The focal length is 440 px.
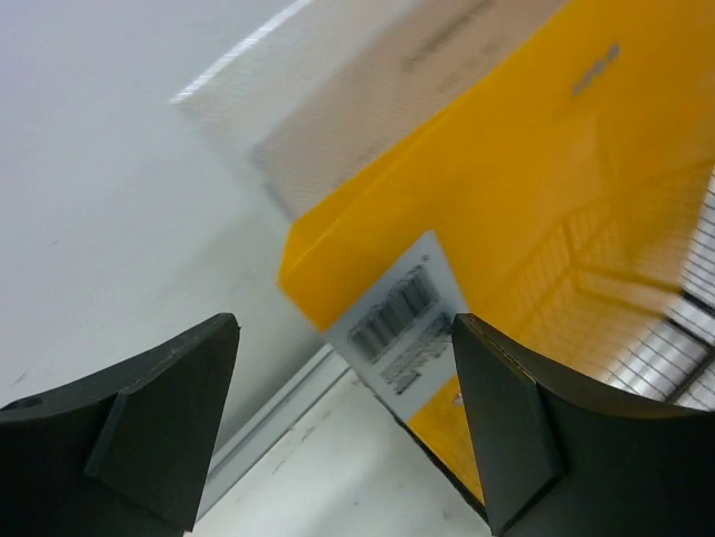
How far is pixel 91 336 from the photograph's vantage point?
312mm

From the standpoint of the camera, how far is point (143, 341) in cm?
34.5

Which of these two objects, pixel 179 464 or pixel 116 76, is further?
pixel 116 76

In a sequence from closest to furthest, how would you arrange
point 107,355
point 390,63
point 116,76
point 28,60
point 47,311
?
point 390,63
point 28,60
point 116,76
point 47,311
point 107,355

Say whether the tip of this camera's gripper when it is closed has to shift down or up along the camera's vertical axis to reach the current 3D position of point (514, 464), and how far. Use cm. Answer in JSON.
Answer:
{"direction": "down", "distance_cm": 2.5}

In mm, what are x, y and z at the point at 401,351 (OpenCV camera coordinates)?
(13, 27, 139)

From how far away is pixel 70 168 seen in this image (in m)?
0.251

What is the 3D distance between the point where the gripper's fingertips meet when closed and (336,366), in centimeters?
32.8

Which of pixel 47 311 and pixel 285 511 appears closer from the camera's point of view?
pixel 47 311

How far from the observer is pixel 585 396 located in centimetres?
7.4

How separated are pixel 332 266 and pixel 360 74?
9.3cm

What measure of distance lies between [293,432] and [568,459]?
406mm

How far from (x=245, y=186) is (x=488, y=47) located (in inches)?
8.09

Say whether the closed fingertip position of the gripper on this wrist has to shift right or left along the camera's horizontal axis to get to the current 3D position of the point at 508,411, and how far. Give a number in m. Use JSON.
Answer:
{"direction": "right", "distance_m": 0.038}

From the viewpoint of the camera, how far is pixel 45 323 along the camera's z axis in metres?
0.286

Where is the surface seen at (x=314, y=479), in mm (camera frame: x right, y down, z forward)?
(-43, 199, 405)

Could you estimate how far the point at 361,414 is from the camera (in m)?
0.423

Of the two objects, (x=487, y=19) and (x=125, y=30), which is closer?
(x=487, y=19)

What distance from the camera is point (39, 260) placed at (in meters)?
0.264

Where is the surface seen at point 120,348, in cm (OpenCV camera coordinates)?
(-18.7, 6.2, 33.4)

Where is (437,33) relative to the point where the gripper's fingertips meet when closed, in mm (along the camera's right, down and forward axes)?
(38, -114, 28)

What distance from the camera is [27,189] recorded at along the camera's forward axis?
0.242 m

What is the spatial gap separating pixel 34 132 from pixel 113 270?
0.331 ft

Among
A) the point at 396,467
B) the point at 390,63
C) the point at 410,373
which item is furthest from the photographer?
the point at 396,467

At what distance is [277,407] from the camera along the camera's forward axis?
47.2 cm

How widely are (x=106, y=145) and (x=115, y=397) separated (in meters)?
0.231
